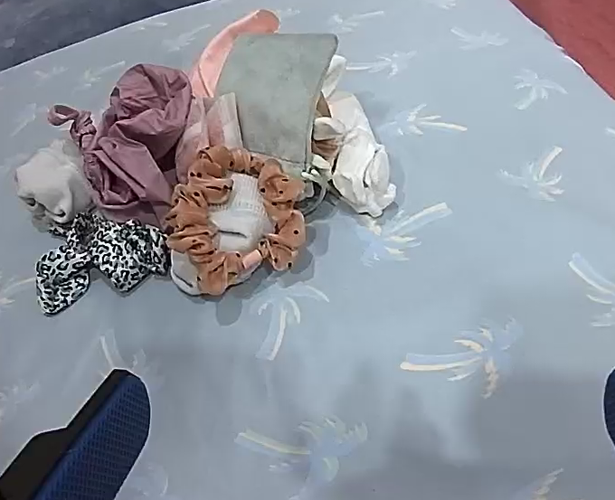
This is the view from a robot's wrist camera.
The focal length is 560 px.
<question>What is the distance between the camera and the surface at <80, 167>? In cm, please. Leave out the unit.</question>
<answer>35.0</answer>
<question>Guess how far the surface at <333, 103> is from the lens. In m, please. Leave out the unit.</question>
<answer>0.345</answer>
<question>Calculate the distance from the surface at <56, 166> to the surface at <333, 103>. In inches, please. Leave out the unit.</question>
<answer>7.4</answer>
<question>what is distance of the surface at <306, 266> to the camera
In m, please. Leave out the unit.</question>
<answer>0.299</answer>
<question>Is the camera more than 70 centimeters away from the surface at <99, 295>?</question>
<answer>no</answer>
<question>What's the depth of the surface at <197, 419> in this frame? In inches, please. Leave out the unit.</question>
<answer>9.9</answer>
